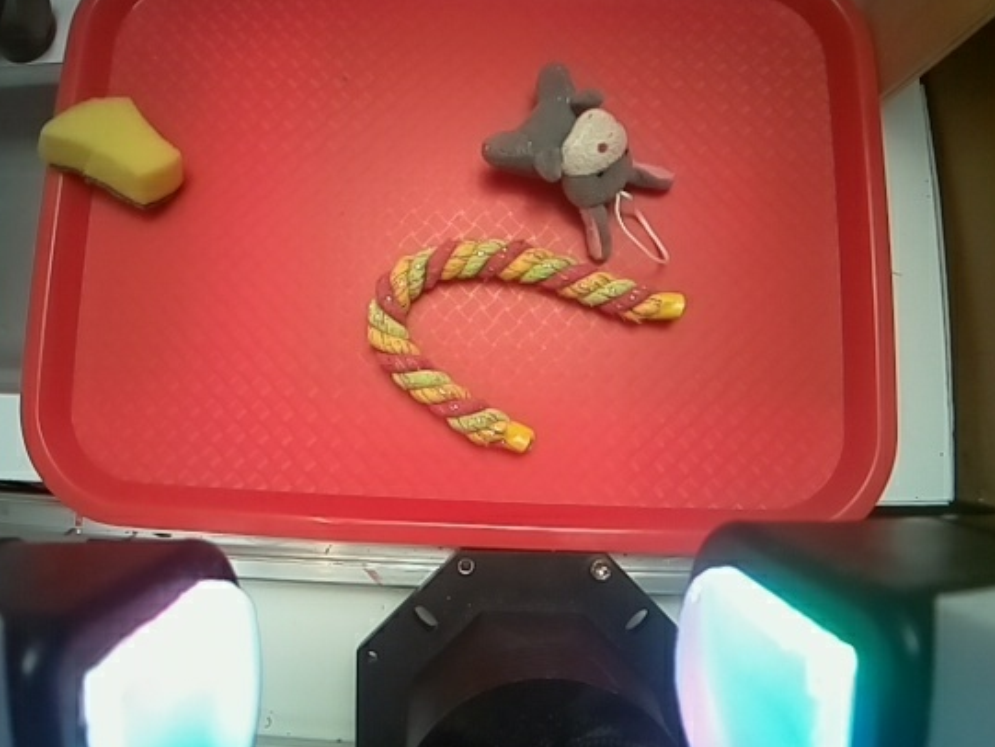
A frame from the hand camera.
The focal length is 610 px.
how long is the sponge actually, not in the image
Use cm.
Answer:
7.6
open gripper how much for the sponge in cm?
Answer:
4.7
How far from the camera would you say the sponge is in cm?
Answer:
30.9
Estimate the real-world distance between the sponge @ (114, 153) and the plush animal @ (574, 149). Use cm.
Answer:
23.9
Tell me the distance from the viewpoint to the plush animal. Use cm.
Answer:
30.5
